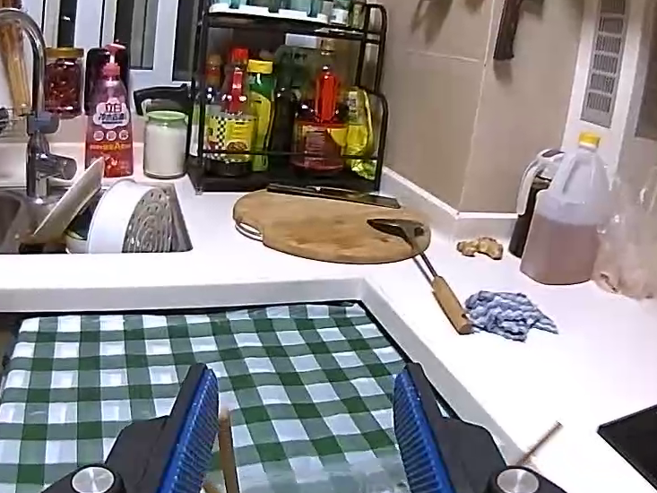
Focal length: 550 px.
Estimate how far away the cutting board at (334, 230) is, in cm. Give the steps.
Physical span ≈ 28.7 cm
Endpoints: (234, 217), (403, 240)
Span in the image = sqrt((403 - 234)^2 + (240 - 217)^2) = 171 px
Depth = focal length * physical span / span in the image = 550 * 28.7 / 171 = 92.3 cm
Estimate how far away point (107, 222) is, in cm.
80.3
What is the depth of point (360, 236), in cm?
89.5
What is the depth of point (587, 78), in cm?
88.8
